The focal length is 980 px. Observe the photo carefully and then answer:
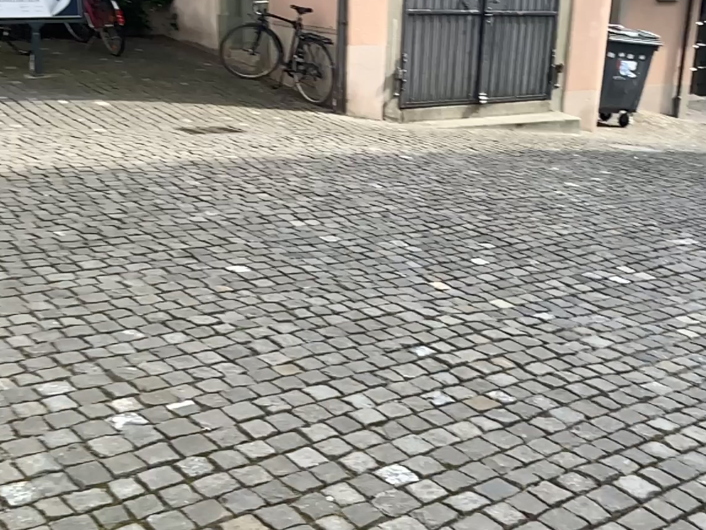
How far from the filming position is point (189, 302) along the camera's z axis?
4129 millimetres

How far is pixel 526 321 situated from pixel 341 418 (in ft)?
4.53

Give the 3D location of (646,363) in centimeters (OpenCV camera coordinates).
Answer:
(118, 39, 388)

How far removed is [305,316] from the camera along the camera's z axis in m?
4.07

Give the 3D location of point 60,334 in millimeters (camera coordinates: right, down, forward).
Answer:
(-1063, 255, 3680)

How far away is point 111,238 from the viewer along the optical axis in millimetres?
5009

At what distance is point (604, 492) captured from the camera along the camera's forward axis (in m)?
2.81

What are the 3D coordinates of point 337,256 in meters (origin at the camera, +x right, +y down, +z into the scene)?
(-0.08, -0.04, 5.01)

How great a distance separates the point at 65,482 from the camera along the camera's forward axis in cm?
267

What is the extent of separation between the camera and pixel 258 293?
14.2ft

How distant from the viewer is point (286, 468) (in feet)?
9.23

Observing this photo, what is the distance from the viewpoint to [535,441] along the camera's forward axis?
310 centimetres

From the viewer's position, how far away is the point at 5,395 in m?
3.16
